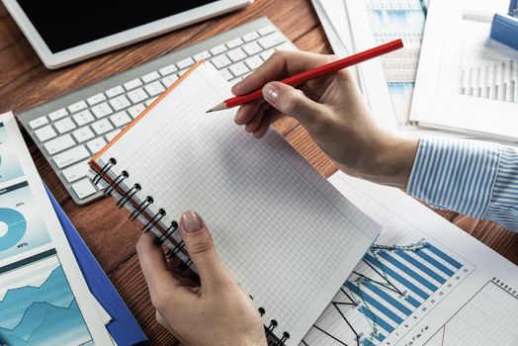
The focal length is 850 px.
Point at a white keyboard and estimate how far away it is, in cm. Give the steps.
Pixel: (132, 97)
Edge pixels: (42, 150), (273, 26)
Span in pixels = √((273 - 42)² + (150 - 26)²) = 262 px
True span ≈ 25.4 cm
Distance = focal length · true span / span in pixels = 850 · 25.4 / 262 = 82.4 cm
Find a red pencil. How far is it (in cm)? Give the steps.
Pixel: (315, 73)
Edge pixels: (207, 111), (402, 42)
Span in pixels = √((402 - 207)² + (111 - 42)²) = 207 px
True span ≈ 17.9 cm
Distance = focal length · true span / span in pixels = 850 · 17.9 / 207 = 73.5 cm
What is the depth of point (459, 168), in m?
0.767
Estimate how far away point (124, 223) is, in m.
0.760
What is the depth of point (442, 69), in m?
0.876
